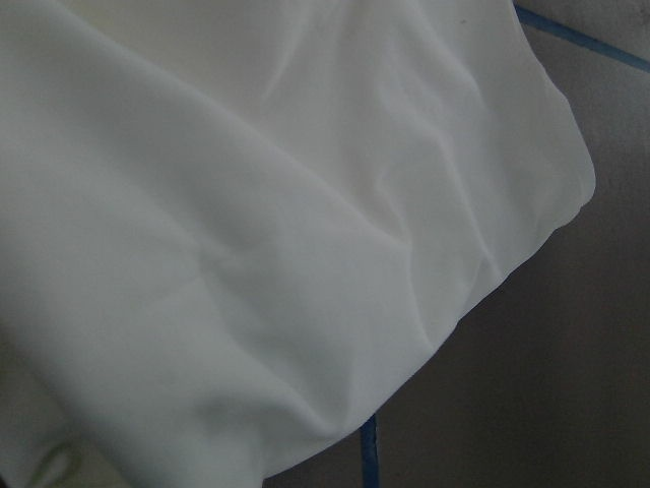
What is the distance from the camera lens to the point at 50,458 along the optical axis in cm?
14.7

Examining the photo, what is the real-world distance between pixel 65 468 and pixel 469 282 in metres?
0.21

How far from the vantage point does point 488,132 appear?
283mm

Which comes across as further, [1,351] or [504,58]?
[504,58]

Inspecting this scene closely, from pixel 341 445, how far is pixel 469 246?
0.421 feet

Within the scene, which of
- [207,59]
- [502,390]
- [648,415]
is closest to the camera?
[207,59]

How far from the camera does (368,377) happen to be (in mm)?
217

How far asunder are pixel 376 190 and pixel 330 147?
3.1 centimetres

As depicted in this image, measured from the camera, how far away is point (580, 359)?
34.5cm

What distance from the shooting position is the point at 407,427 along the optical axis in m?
0.24

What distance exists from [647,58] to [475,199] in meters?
0.30

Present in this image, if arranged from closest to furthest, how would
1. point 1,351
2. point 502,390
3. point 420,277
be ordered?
point 1,351 < point 420,277 < point 502,390

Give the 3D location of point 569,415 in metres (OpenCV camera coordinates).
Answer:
(0.172, 0.119, 0.333)

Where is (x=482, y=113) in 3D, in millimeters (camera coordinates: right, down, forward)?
(93, -79, 280)

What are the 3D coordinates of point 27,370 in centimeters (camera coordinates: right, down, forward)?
(-9.1, 3.8, 14.4)

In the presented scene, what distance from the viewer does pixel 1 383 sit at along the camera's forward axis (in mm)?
140

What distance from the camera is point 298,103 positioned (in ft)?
0.67

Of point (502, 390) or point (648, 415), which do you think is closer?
point (502, 390)

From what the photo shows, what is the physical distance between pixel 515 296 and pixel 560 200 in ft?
0.25

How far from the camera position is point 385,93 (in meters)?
0.23

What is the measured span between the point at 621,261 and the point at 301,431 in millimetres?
325

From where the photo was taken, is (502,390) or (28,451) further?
(502,390)

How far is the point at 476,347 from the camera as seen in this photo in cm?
27.3
